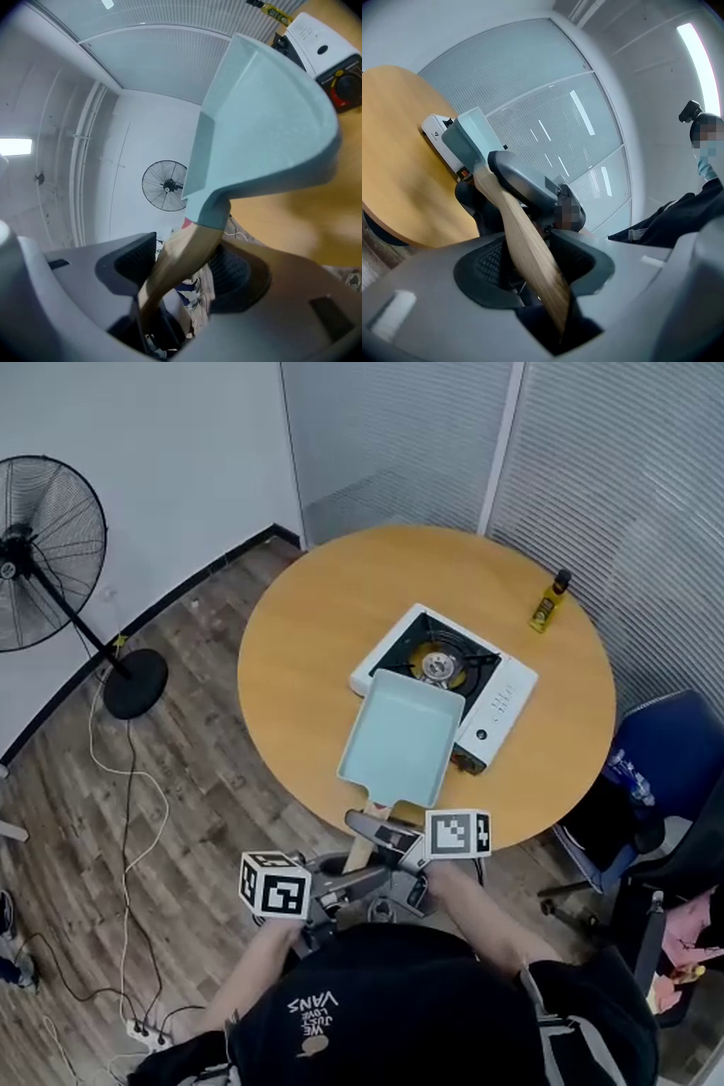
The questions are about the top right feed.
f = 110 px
Comparing point <565, 114> and point <590, 167>, the smaller distance from the camera belongs to point <565, 114>.
The actual distance between point <597, 207> and point <565, 114> is close to 135.4 centimetres.
In the comparison between point <534, 159> and point <447, 174>, the closer to the camera is point <447, 174>.
